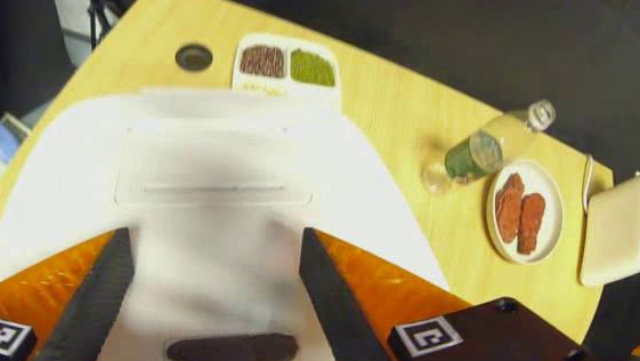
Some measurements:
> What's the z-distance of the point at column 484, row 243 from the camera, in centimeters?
The camera is 52.7 centimeters from the point at column 484, row 243.
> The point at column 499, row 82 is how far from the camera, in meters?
Close to 0.592 meters.
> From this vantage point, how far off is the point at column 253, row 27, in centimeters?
Roughly 53.6 centimeters from the viewpoint.
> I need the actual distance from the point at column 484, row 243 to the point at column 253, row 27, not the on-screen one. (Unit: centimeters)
Estimated: 53.9 centimeters.
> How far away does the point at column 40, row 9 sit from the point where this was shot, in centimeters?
Around 67.6 centimeters.
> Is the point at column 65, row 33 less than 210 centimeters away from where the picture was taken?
yes
